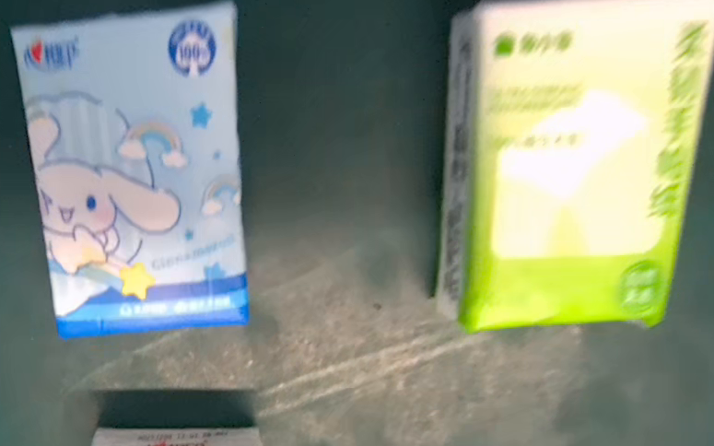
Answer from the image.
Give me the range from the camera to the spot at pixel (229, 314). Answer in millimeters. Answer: 157 mm
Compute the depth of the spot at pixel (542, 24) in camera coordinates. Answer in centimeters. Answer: 15.7 cm
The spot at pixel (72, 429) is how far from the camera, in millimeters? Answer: 181 mm
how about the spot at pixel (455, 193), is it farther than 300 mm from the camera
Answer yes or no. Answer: no
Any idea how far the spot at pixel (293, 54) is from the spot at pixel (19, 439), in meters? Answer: 0.141 m
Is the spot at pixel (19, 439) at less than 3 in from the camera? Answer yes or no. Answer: no
